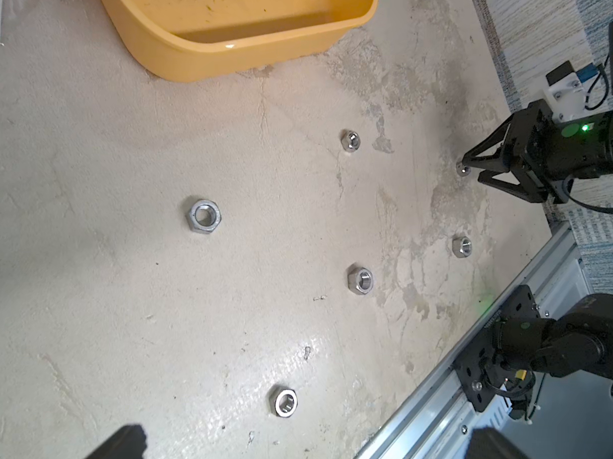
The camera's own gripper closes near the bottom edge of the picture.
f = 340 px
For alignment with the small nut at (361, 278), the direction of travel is right.
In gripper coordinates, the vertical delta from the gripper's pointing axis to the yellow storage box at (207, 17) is 125 mm up.
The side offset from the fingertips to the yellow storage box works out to 90 mm to the left.
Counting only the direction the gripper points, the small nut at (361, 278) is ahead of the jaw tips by 238 mm.
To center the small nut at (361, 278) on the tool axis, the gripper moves 51 mm to the right and 92 mm down.
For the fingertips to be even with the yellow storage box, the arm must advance 282 mm.
